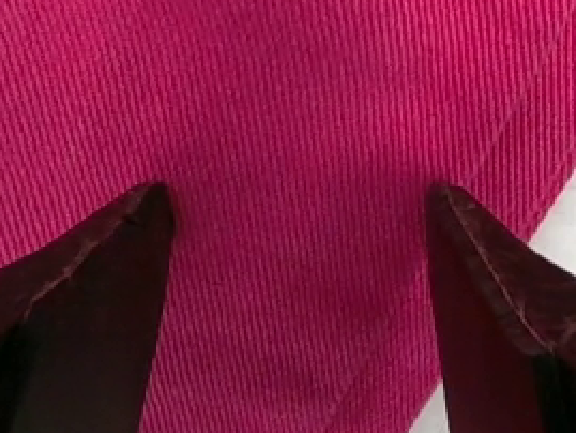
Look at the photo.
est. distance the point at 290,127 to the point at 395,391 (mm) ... 61
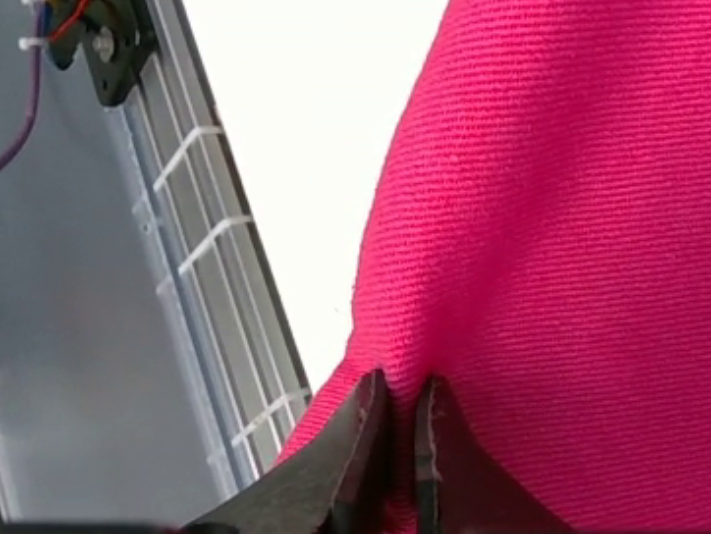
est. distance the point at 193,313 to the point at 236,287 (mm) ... 52
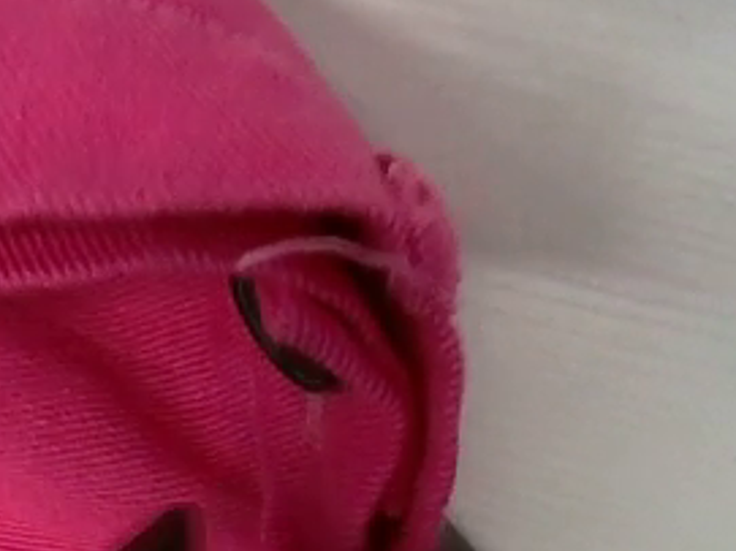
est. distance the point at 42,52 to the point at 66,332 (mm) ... 48
